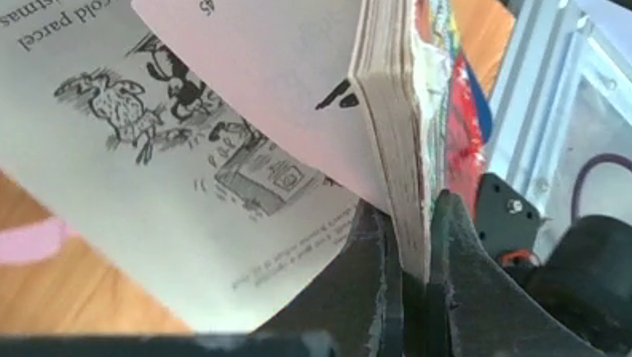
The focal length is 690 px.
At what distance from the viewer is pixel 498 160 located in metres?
0.53

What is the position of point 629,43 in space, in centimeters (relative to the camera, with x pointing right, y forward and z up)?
(30.5, 62.9, 13.1)

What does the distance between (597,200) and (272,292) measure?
0.47 metres

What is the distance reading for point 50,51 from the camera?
0.15m

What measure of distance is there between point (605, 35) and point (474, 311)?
0.63 metres

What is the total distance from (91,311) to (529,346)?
313mm

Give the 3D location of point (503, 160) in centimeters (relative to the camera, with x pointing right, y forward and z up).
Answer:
(14.8, 53.0, 1.4)

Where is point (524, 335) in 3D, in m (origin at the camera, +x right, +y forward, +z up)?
(0.023, 0.076, -0.018)

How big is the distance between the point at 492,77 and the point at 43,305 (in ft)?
1.17

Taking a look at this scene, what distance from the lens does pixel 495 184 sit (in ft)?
1.67

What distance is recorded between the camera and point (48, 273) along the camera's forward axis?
34.7 centimetres

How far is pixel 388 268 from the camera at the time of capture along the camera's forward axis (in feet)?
0.33

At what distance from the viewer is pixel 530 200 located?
53.9cm

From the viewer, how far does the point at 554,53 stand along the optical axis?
58.7cm

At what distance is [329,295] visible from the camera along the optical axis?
0.09m

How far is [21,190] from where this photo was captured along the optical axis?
34.4 cm
